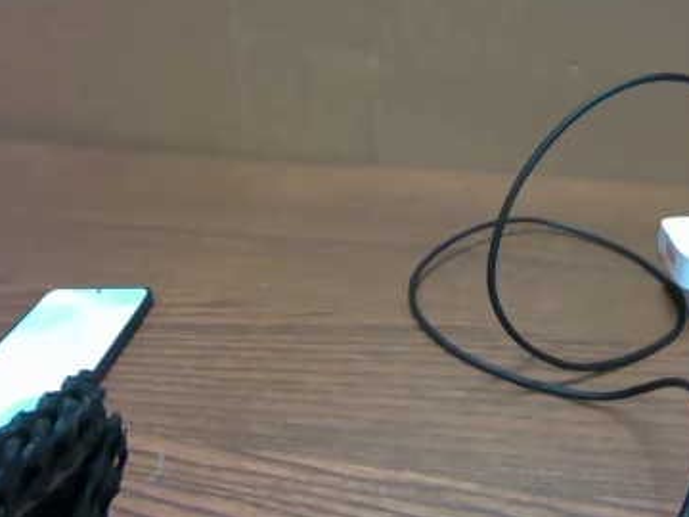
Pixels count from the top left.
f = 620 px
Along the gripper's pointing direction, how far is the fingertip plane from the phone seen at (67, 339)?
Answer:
~236 millimeters
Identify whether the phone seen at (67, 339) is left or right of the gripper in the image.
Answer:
Left
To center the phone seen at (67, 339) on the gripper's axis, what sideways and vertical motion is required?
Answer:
Left 228 millimeters, then down 167 millimeters
